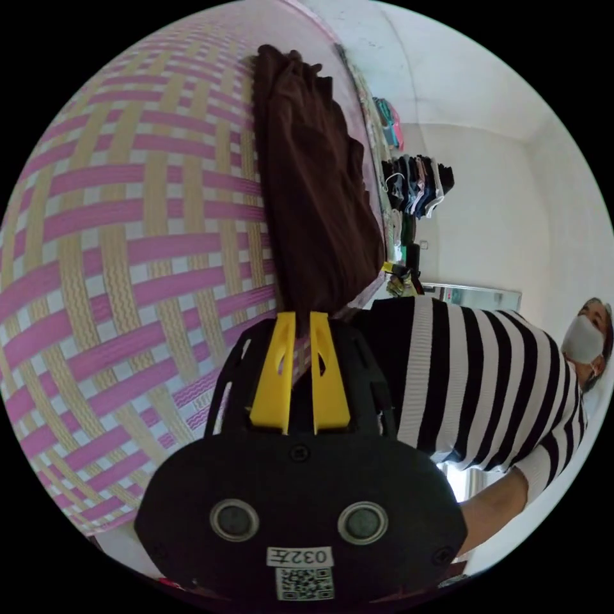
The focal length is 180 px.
Operator: Estimate how far from the lens the surface at column 284, row 228 is.
(A) 75.4 cm
(B) 8.4 cm
(C) 17.5 cm
(D) 36.3 cm
Robot: C
Operator: From this vantage point, how far off is the surface at column 403, row 221?
(A) 51.1 cm
(B) 94.9 cm
(C) 27.5 cm
Robot: B
Operator: At what distance from the camera does the surface at column 427, row 261 appear?
(A) 201.8 cm
(B) 111.6 cm
Robot: A
Operator: I'd like the distance from the camera to the surface at column 281, row 300.
(A) 6.0 cm
(B) 9.1 cm
(C) 13.9 cm
(D) 21.1 cm
Robot: D
Operator: What depth does the camera see the surface at column 205, row 331 at?
(A) 13.2 cm
(B) 22.0 cm
(C) 36.7 cm
Robot: A
